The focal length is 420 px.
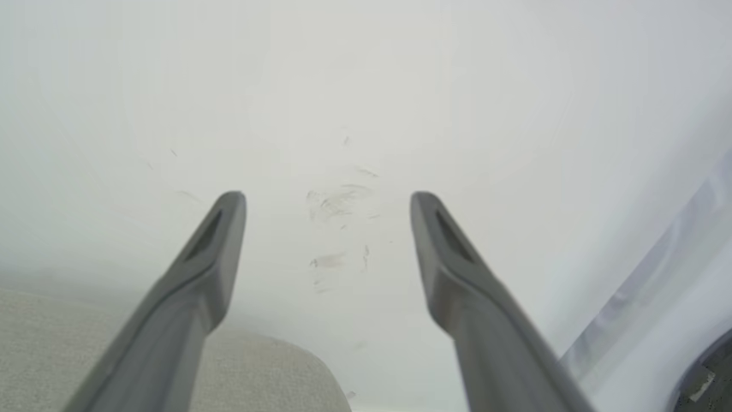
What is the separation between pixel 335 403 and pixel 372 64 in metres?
0.360

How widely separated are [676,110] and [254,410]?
24.46 inches

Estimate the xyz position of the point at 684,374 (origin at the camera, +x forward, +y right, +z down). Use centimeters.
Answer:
(61.0, 42.8, 22.7)

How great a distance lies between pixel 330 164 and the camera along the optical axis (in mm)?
511

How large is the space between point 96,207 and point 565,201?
61.2 centimetres

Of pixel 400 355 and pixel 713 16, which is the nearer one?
pixel 713 16

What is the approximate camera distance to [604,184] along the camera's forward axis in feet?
2.002

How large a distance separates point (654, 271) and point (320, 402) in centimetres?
54.5

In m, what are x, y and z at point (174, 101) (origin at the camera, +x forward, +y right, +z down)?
(0.434, -0.210, -0.115)

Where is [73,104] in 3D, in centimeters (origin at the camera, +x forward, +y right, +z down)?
(41.0, -31.2, -10.7)

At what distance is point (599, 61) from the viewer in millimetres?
517

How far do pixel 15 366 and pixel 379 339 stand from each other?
1.567 feet

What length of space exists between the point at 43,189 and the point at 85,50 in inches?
6.78

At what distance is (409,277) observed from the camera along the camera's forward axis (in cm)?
62.0

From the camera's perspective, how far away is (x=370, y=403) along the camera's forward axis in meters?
0.737

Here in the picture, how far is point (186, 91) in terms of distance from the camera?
43.2 cm

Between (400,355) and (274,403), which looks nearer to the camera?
(274,403)

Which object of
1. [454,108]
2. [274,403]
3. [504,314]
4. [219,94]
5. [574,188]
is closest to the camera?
[504,314]

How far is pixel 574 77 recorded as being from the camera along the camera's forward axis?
521mm

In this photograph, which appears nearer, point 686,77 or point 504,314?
point 504,314

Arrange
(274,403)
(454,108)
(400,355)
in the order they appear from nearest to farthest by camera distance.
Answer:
(274,403)
(454,108)
(400,355)

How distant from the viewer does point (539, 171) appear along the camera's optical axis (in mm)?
577

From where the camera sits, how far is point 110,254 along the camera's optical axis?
19.65 inches
